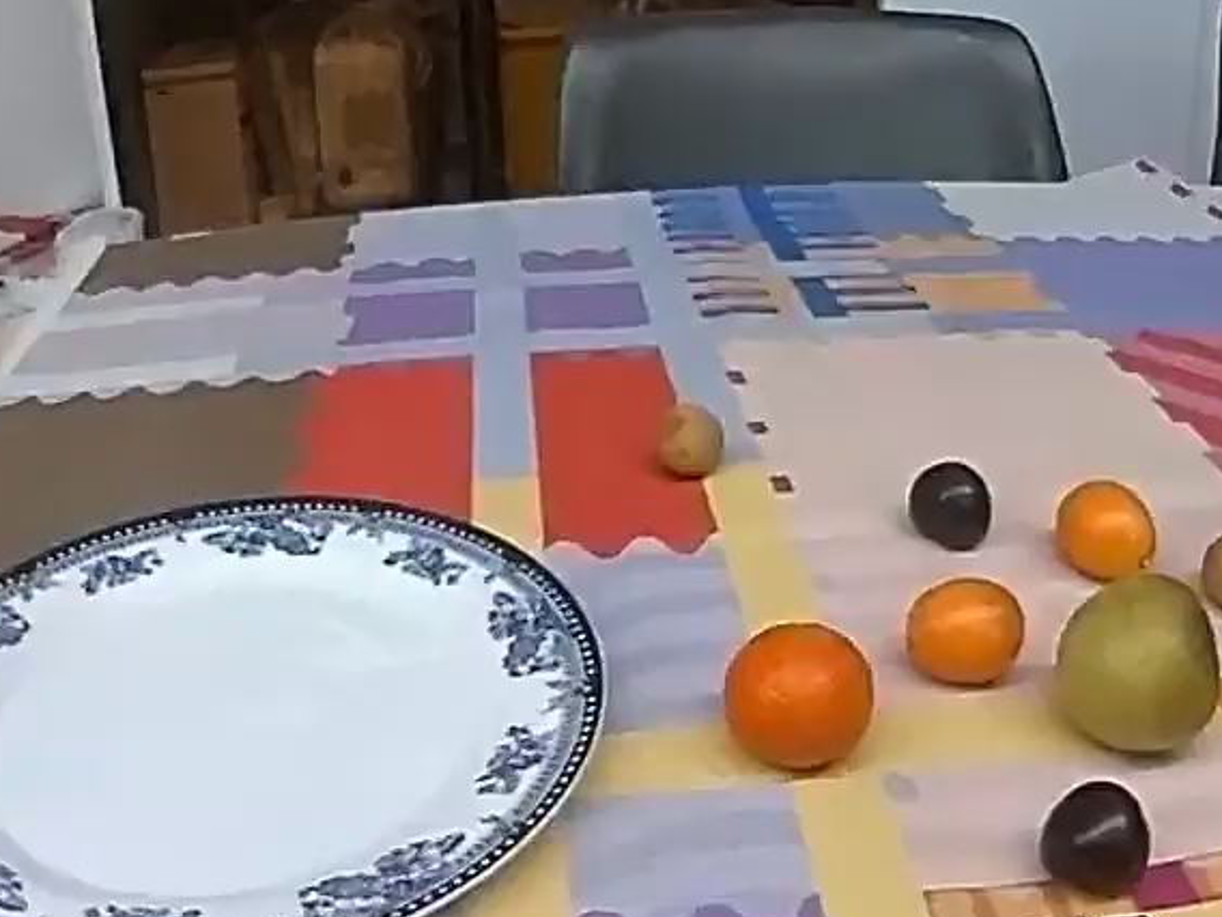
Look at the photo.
Q1. Width across the orange at (799, 696), please. Measure in inches.
A1. 1.5 inches

Q2. Range to the orange at (799, 696)? Measure in inches.
A2. 13.1 inches

Q3. Which of the blue-and-white plate at (201, 743) and the large green fruit at (1134, 685) is at the greater distance from the camera?
A3. the blue-and-white plate

